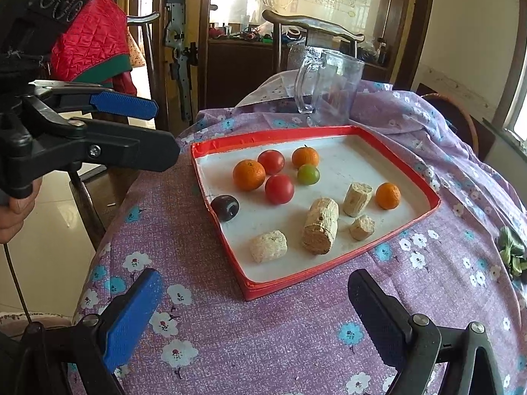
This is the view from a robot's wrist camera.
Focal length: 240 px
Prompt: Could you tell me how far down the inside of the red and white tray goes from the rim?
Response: 2.9 cm

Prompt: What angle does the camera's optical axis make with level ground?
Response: 43°

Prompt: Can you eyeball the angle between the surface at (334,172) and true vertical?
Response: 88°

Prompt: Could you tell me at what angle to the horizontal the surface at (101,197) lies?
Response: 0°

